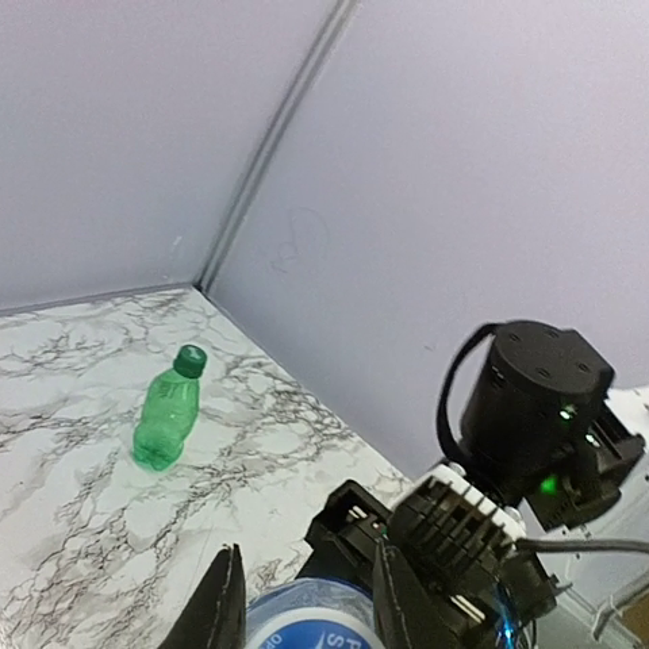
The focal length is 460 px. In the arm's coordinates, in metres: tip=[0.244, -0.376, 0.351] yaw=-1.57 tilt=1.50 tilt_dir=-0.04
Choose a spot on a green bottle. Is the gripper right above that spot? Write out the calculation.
Green bottle: at (165, 419)
Going straight down, the gripper lands at: (252, 622)
Gap right in the image ~ -0.032 m
Gap up in the image ~ 0.295 m
Image right, in the arm's axes = (cos(yaw), sin(yaw)) = (cos(-1.57), sin(-1.57)) = (0.001, -1.000)
Image up, in the arm's axes = (-sin(yaw), cos(yaw)) = (1.000, 0.001)
Move = gap right * image right + gap up * image up = -0.032 * (0.001, -1.000) + 0.295 * (1.000, 0.001) = (0.295, 0.032) m
New position = tip + move = (0.244, -0.376) + (0.295, 0.032) = (0.539, -0.344) m
Distance to move = sqrt(0.295**2 + 0.032**2) = 0.297 m
Lined up (within 0.02 m)? 0.297 >= 0.02, so no
